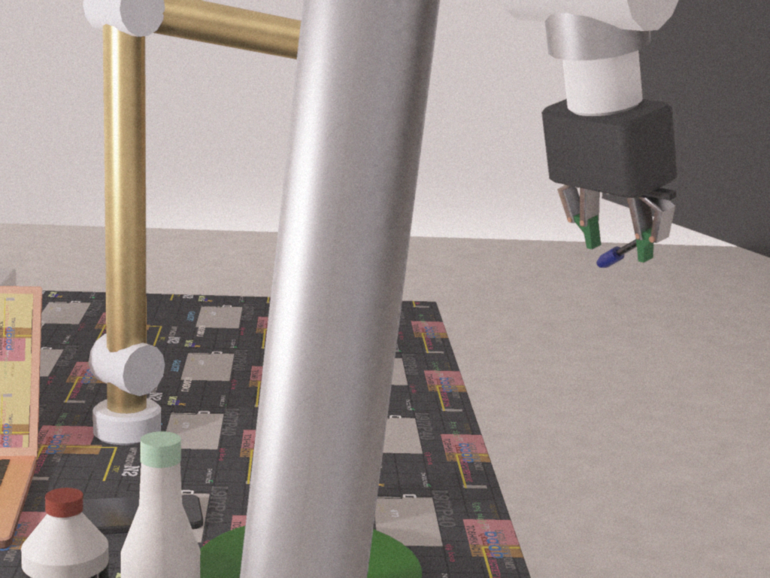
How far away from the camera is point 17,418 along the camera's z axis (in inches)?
58.71

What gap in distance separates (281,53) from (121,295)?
0.344 metres

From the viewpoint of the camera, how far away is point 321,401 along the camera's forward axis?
77.1cm

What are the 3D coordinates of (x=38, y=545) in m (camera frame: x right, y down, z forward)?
(-0.280, 0.207, 1.056)

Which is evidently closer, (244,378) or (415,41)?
(415,41)

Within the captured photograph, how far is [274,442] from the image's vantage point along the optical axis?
2.577ft

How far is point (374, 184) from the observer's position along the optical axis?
752 mm

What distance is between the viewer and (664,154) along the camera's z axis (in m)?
1.025

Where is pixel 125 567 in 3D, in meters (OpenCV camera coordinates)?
(-0.195, 0.210, 0.985)

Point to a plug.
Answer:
(615,254)

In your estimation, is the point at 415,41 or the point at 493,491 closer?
the point at 415,41

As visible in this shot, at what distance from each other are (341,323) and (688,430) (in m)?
2.831

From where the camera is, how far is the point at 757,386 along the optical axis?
12.550 feet

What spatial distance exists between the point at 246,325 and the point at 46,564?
102.0cm

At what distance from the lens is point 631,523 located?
2.880 metres

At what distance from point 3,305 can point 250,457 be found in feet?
1.099

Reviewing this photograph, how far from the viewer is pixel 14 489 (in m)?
1.398

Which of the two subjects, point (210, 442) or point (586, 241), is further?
point (210, 442)
